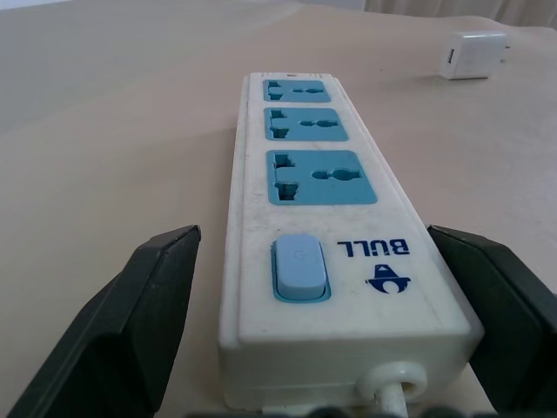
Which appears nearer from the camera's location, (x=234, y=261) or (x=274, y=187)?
(x=234, y=261)

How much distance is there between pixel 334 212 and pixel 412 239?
2.3 centimetres

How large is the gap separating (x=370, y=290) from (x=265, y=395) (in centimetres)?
3.6

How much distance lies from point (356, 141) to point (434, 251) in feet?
0.21

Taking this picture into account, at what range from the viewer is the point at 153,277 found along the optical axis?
68 mm

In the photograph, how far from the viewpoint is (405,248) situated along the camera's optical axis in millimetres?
89

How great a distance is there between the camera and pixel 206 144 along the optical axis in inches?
7.98

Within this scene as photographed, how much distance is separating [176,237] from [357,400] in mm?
60

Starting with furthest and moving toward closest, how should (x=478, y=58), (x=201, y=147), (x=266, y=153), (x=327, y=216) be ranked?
(x=478, y=58) → (x=201, y=147) → (x=266, y=153) → (x=327, y=216)

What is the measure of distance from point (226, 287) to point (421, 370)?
4.8 centimetres

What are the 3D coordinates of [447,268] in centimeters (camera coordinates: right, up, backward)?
(4.2, -1.4, -8.4)

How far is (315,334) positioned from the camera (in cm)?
7.0

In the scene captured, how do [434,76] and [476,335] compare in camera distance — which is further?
[434,76]

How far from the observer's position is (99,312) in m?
0.06

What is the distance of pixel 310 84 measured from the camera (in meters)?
0.19

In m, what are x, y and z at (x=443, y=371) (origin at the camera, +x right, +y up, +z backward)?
(0.038, -0.038, -0.079)

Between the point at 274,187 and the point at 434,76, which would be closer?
the point at 274,187

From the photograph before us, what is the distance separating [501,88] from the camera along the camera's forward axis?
0.954ft

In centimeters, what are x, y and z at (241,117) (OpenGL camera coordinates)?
(-1.7, 4.2, -15.5)

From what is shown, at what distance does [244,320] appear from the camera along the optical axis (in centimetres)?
7.1

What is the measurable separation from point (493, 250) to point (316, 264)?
0.133 feet

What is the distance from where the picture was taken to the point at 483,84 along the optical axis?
29.5 cm

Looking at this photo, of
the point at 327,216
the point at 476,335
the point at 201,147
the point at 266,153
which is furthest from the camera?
the point at 201,147
